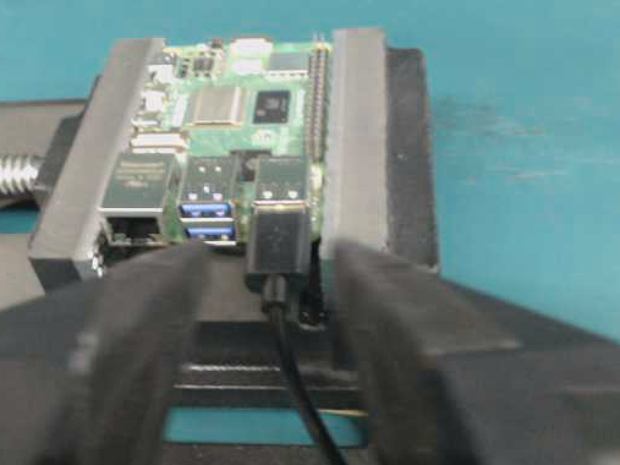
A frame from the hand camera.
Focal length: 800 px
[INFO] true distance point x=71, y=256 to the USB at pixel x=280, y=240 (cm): 5.5
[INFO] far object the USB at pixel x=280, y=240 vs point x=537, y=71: point x=537, y=71
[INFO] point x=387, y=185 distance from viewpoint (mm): 207
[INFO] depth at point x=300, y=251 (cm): 17.4
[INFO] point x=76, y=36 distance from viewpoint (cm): 37.8
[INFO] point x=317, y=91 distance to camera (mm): 234
